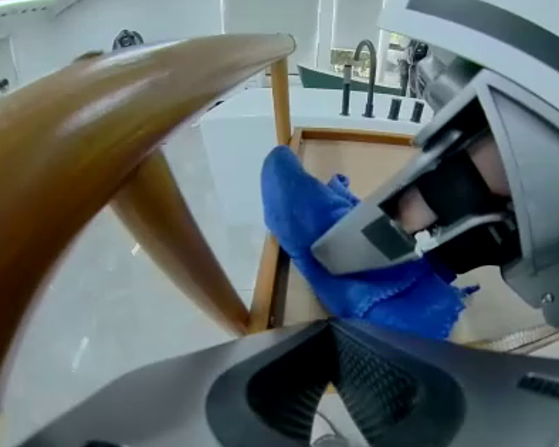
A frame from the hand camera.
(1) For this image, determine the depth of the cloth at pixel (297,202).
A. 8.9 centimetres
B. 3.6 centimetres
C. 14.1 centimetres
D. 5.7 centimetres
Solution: C.
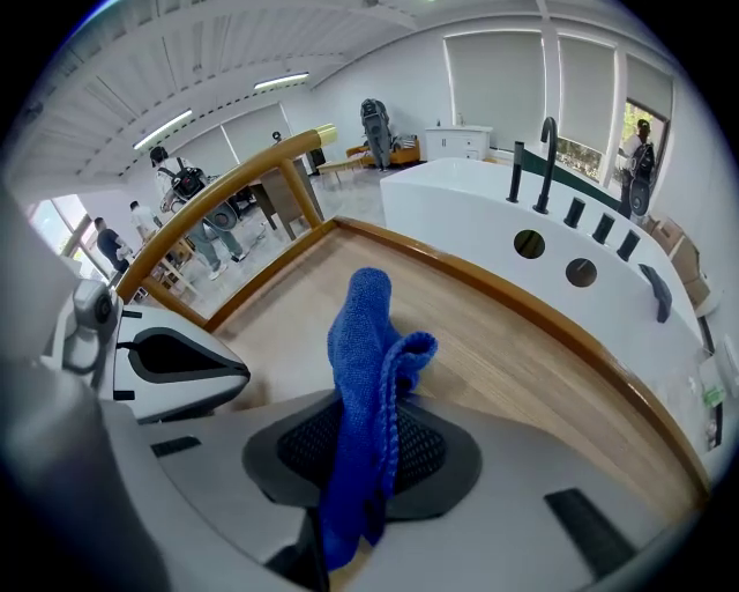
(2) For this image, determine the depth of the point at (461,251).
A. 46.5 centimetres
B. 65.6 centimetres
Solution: B.
